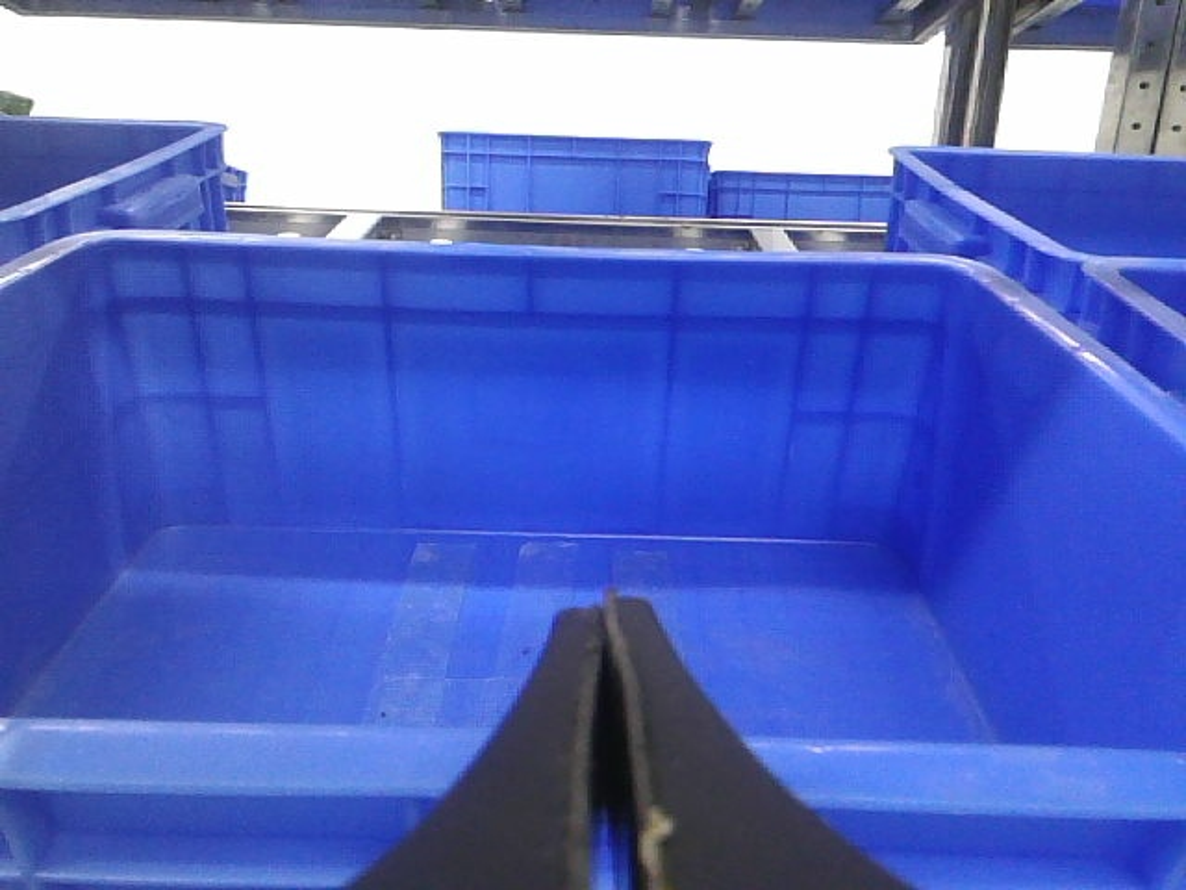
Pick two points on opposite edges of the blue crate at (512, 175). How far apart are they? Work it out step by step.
Physical size ≈ 42.8 cm
Edges: (444, 170), (707, 179)
Size in the image = √((707 − 444)² + (179 − 170)²) = 263 px
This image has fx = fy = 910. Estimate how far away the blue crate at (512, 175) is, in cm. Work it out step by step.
Depth = focal length × physical size / size in the image = 910 × 42.8 / 263 = 148.1 cm
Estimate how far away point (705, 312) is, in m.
0.437
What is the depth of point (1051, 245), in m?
0.476
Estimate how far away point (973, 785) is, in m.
0.153
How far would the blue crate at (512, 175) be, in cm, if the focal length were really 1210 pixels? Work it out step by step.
Depth = focal length × physical size / size in the image = 1210 × 42.8 / 263 = 196.9 cm
